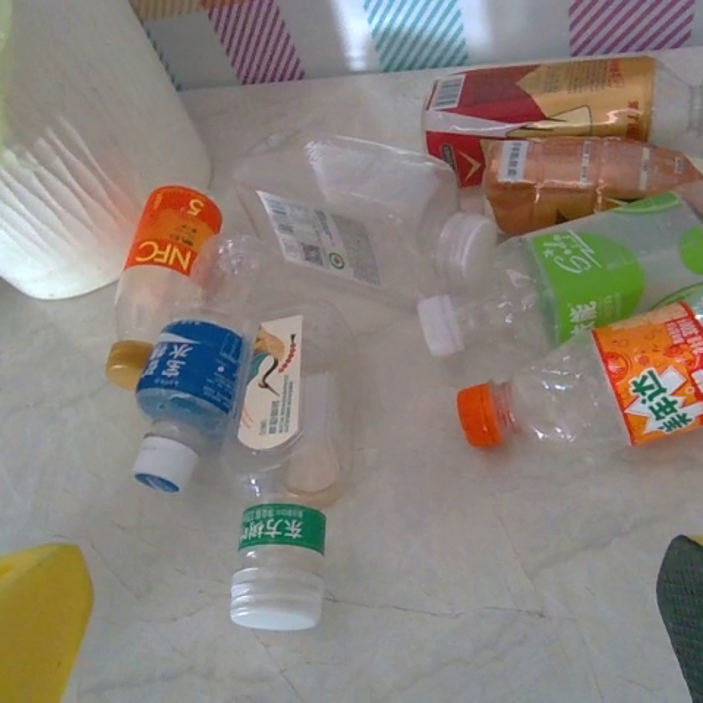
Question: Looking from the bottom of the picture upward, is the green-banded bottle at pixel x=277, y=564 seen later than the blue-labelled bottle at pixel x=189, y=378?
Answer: no

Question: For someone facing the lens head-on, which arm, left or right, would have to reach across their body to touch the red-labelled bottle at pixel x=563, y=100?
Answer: right

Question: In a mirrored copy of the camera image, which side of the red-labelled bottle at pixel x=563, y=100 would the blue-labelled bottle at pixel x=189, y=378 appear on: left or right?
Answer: right

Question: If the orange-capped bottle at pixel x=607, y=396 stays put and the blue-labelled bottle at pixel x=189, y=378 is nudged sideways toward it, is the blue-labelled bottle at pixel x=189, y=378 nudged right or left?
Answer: right

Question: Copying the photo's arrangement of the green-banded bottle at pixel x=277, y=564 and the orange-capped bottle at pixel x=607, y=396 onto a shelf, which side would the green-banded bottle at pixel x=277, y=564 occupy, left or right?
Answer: left

